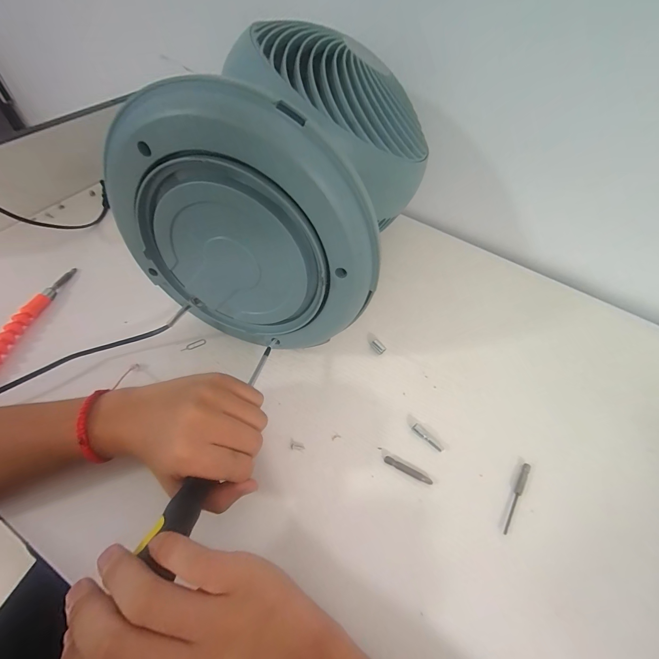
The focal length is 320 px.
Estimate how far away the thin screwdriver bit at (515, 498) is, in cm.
30.5
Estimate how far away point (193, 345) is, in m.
0.37
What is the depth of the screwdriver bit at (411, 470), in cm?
31.2
